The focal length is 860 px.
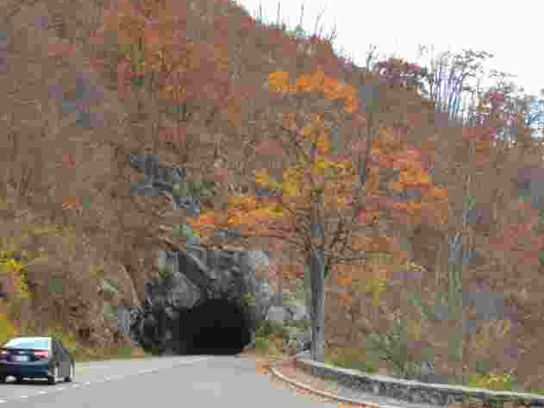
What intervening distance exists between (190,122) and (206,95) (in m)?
2.30

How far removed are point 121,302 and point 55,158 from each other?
8.73m

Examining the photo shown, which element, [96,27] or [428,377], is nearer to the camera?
[428,377]

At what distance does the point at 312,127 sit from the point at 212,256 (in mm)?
20527

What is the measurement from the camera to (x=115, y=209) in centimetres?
5503

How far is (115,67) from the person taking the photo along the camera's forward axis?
62303 millimetres

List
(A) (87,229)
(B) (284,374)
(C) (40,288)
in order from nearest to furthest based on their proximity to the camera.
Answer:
(B) (284,374)
(C) (40,288)
(A) (87,229)

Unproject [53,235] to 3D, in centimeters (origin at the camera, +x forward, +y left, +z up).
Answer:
(4396, 1109, -158)

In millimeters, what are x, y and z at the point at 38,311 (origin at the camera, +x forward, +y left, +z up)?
(39675, 10711, -4944)

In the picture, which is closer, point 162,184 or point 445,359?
point 445,359

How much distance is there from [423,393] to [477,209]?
3422 centimetres

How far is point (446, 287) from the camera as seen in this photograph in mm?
46814

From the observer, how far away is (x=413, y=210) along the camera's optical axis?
36.1 metres

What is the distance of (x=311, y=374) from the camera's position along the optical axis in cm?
3014

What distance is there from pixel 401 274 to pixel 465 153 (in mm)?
8657

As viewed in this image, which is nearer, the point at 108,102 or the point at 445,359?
the point at 445,359

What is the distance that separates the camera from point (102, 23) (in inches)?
2606

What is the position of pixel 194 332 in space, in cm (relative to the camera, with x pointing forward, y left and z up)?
(6295, 567, -940)

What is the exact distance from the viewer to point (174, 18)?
2637 inches

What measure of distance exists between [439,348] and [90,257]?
1992 centimetres

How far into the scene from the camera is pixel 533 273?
6967cm

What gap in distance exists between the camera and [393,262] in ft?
134

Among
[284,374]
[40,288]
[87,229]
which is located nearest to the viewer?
[284,374]
